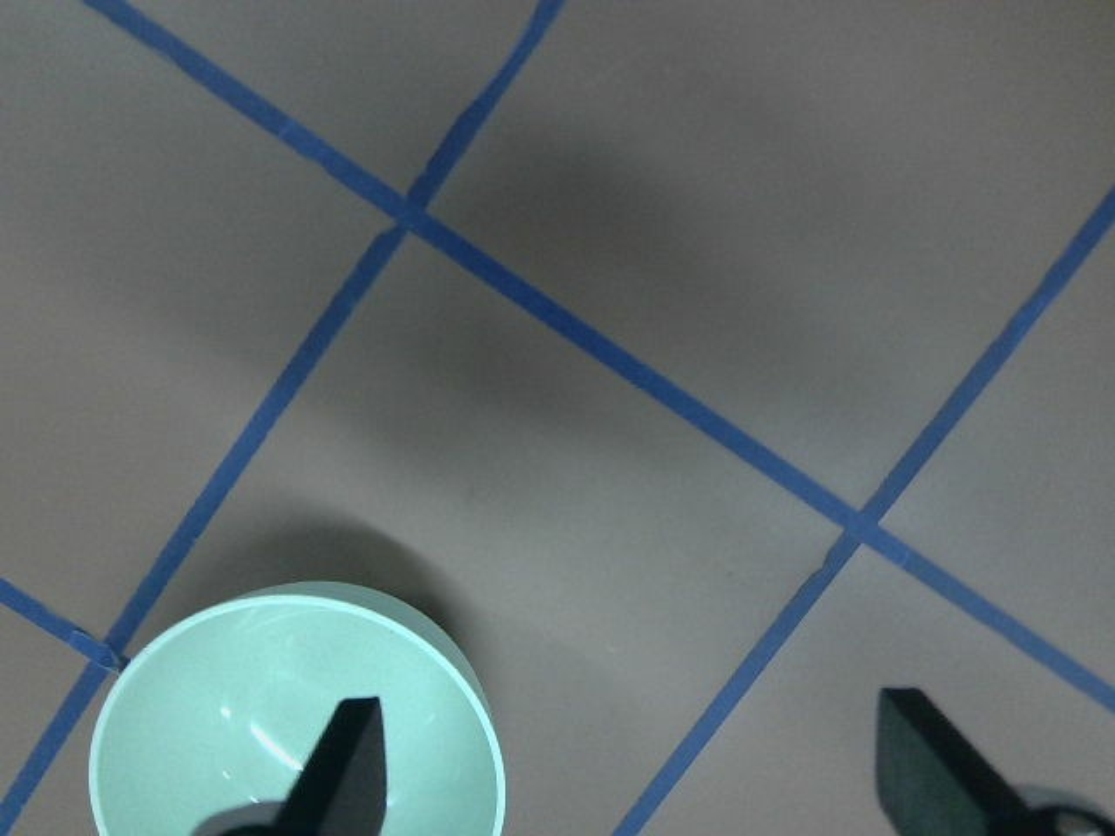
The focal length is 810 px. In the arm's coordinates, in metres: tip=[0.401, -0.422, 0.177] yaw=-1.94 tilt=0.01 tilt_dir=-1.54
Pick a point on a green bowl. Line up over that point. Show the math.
Green bowl: pixel (211, 723)
Going straight down, the gripper lands at: (590, 509)
Gap right in the picture ~ -0.158 m
Gap up in the picture ~ -0.083 m
Picture right, in the arm's axes = (cos(yaw), sin(yaw)) = (cos(-1.94), sin(-1.94)) = (-0.361, -0.933)
Picture up, in the arm's axes = (-sin(yaw), cos(yaw)) = (0.933, -0.361)
Move = gap right * picture right + gap up * picture up = -0.158 * (-0.361, -0.933) + (-0.083) * (0.933, -0.361) = (-0.020, 0.177) m
Target = tip + move = (0.401, -0.422) + (-0.020, 0.177) = (0.381, -0.245) m
Distance to move = sqrt((-0.020)**2 + 0.177**2) = 0.178 m
Lined up before the move (within 0.02 m)? 0.178 >= 0.02, so no
